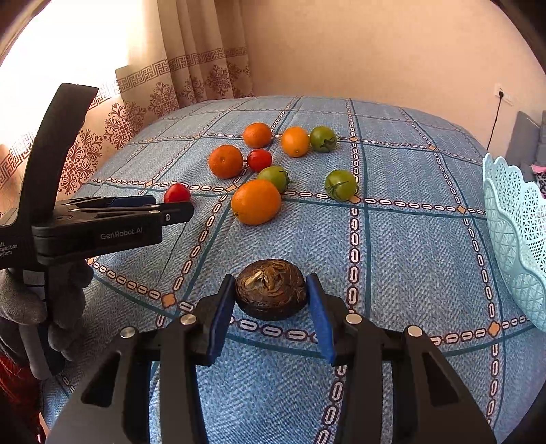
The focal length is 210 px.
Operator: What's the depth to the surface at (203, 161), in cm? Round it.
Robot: Close to 26 centimeters.
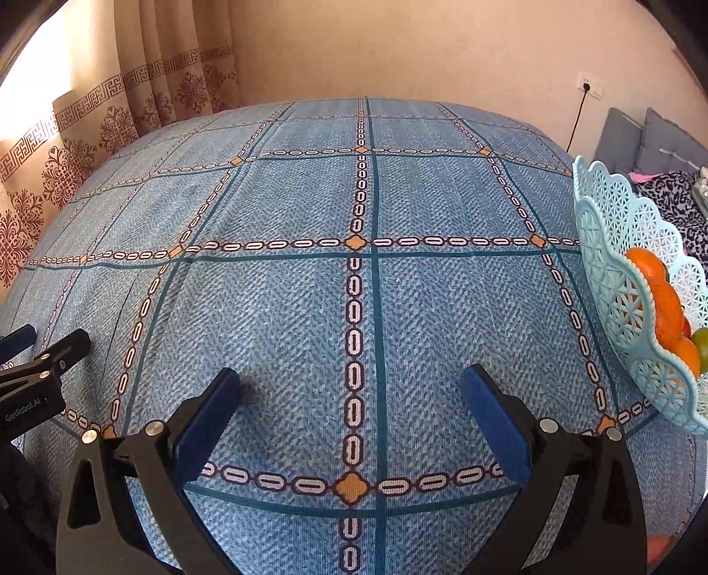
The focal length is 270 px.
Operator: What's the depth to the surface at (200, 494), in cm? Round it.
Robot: Close to 8 centimeters.
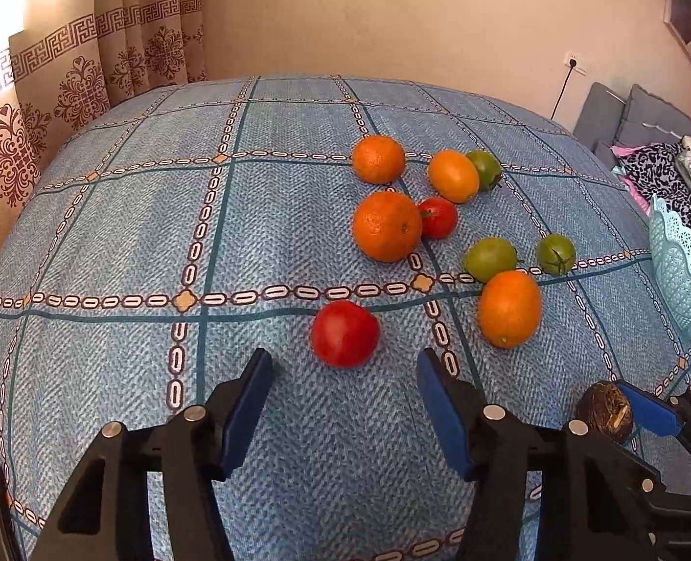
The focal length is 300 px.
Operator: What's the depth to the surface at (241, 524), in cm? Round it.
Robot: Close to 8 centimeters.
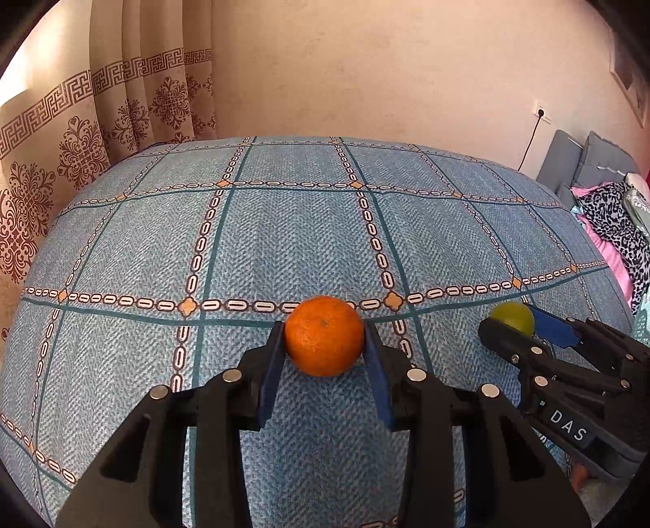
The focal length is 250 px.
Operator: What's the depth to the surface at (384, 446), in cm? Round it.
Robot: Close to 10 centimeters.
